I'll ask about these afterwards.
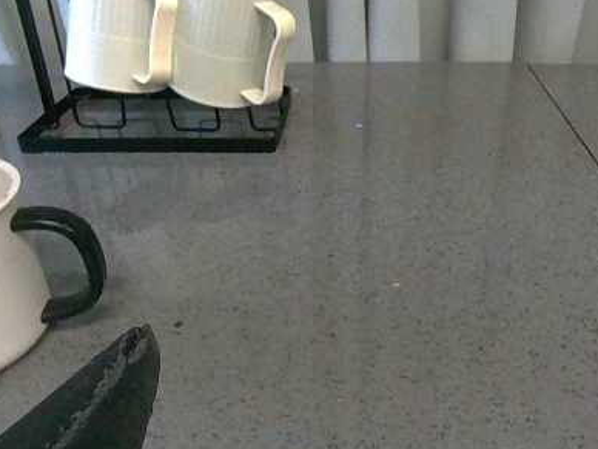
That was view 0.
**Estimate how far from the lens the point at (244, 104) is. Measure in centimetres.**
47.3 cm

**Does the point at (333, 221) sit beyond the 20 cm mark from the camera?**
yep

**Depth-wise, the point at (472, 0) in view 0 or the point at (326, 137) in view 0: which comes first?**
the point at (326, 137) in view 0

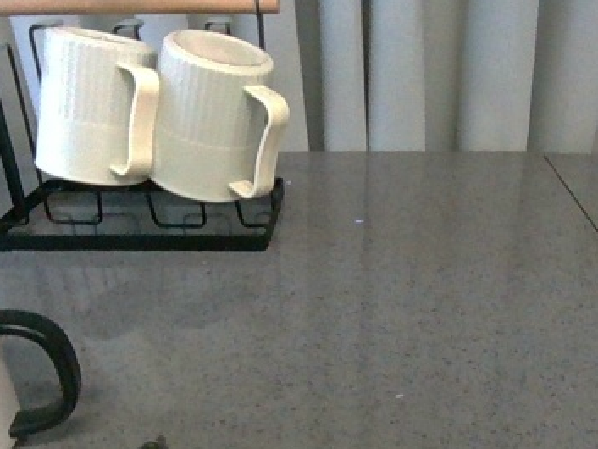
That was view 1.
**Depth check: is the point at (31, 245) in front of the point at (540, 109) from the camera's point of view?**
yep

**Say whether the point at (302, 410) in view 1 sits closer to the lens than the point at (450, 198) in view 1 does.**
yep

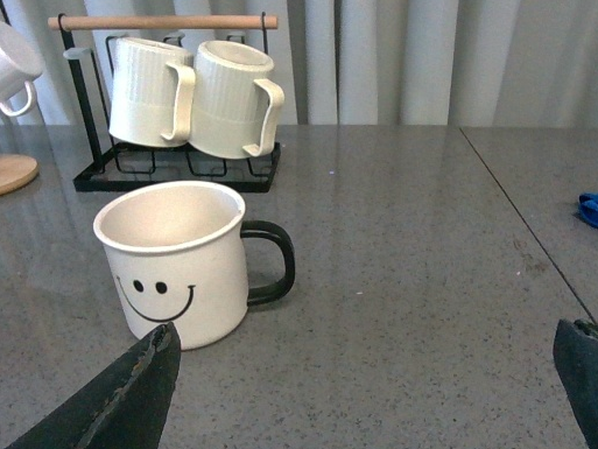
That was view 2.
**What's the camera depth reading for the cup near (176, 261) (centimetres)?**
26.6 cm

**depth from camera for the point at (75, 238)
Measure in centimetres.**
43.8 cm

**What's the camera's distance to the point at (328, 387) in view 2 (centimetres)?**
27.8 cm

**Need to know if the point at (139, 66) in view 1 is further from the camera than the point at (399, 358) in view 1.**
yep

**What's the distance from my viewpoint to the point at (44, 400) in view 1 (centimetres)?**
35.5 cm

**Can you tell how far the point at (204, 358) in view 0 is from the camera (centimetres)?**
31.3 cm

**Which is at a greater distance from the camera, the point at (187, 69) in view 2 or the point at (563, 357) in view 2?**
the point at (187, 69) in view 2

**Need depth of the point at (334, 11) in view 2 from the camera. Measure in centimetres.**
64.6 cm

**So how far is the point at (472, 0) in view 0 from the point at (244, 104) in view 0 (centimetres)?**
34.7 cm

